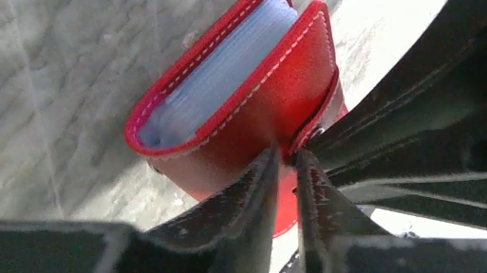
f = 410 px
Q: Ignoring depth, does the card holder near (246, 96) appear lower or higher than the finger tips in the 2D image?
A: higher
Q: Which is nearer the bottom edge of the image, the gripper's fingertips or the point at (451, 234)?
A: the point at (451, 234)
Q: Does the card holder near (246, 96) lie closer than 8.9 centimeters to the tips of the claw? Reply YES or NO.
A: YES
